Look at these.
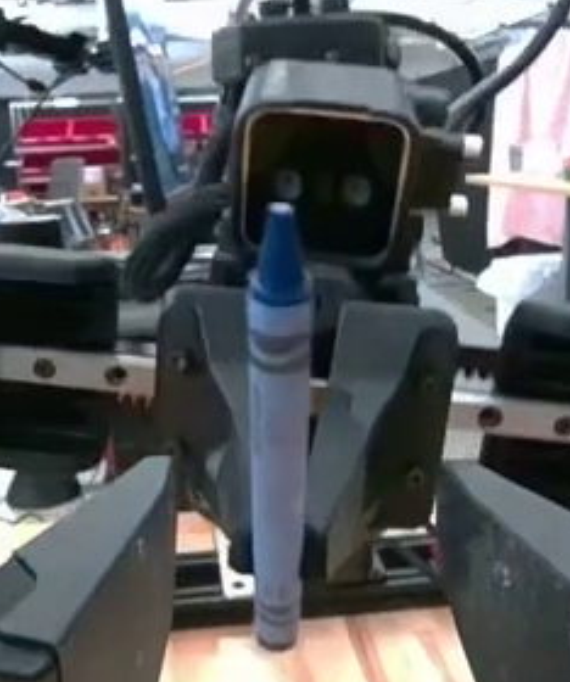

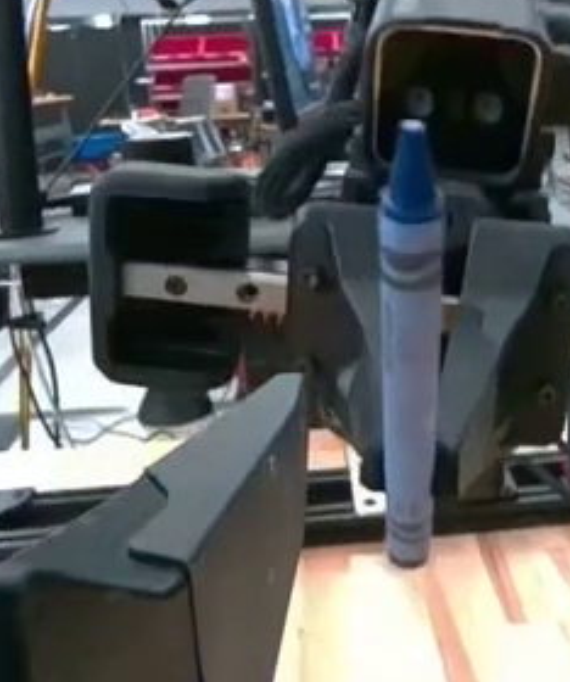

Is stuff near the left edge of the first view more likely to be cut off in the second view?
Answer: No
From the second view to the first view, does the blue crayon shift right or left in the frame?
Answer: Left
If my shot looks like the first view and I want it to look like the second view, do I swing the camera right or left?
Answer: Left
